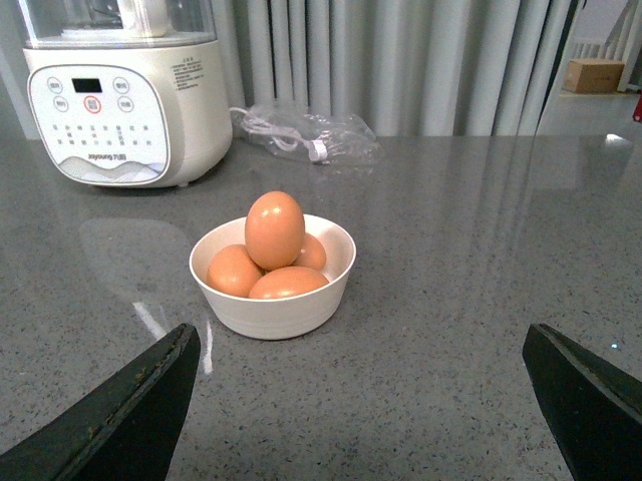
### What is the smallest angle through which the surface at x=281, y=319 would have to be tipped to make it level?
Around 74 deg.

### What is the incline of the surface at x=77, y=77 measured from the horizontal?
Around 90 deg.

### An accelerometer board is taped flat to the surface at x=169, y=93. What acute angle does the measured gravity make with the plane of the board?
Around 7 deg.

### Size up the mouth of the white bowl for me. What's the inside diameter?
Around 10.9 centimeters.

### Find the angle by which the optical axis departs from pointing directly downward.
Around 60 deg.

